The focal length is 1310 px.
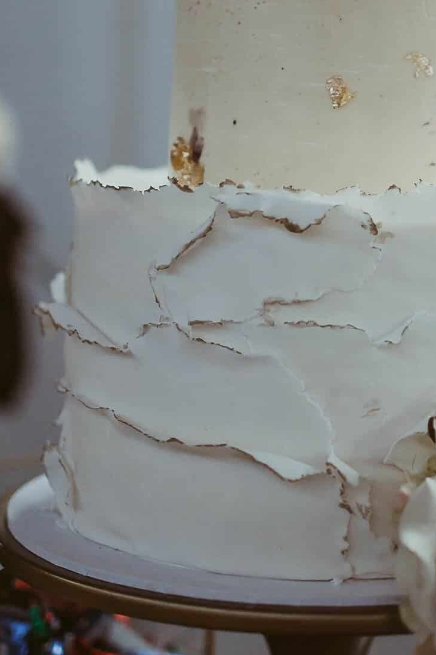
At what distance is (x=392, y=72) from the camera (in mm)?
824

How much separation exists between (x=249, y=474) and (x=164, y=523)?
0.07 metres

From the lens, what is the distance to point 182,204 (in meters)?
0.82

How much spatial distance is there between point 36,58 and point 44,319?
1.24 meters

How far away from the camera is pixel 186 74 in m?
0.88

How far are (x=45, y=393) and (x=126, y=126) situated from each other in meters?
0.44

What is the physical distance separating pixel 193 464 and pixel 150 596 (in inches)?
3.6

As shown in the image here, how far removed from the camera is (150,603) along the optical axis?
76 centimetres

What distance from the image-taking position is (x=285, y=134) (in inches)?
32.8

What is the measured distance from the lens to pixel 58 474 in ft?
3.10

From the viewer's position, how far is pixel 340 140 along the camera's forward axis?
83 cm

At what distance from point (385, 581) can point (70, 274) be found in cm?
30

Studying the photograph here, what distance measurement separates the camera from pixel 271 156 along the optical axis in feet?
2.76

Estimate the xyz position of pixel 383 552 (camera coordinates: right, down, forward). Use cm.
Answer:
(10, 14, 80)

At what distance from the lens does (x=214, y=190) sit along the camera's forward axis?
2.66 ft

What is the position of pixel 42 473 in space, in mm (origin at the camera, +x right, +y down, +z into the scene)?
(-157, 130, 1218)

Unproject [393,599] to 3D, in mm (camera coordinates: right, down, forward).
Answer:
(102, 157, 772)

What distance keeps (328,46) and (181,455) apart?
0.27 metres
